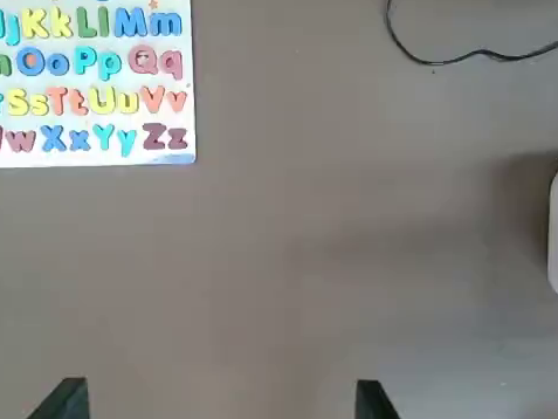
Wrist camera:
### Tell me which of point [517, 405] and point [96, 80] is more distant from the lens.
point [517, 405]

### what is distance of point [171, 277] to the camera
603 mm

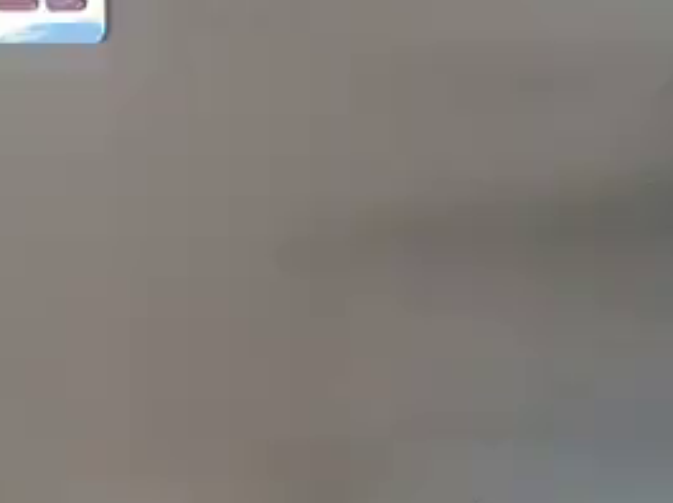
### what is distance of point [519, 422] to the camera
659 mm

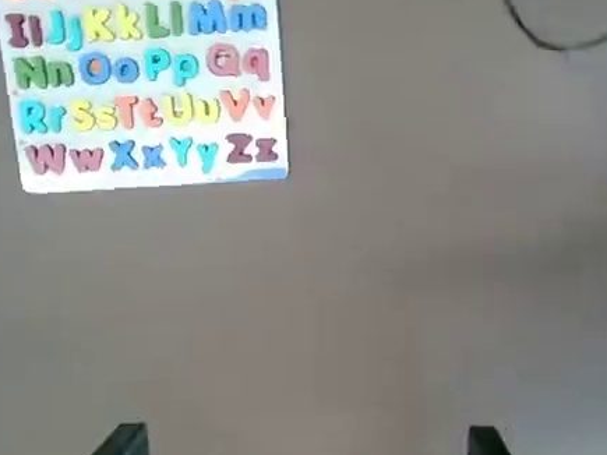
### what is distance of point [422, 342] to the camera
616 mm

